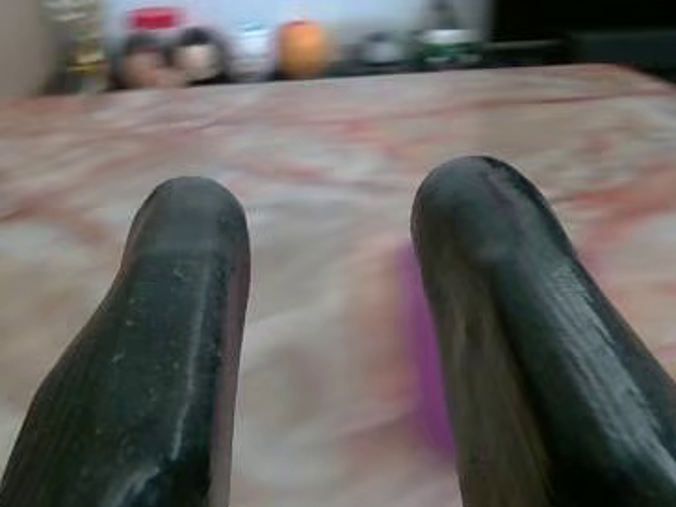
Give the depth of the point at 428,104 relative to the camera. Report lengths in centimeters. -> 82.3 centimeters
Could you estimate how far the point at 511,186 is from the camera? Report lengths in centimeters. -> 10.0 centimeters
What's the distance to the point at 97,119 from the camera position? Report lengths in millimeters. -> 786 millimeters
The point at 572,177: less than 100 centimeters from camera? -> Yes
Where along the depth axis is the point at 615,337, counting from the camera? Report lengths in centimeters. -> 7.2 centimeters
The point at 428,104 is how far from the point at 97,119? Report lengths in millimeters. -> 357 millimeters
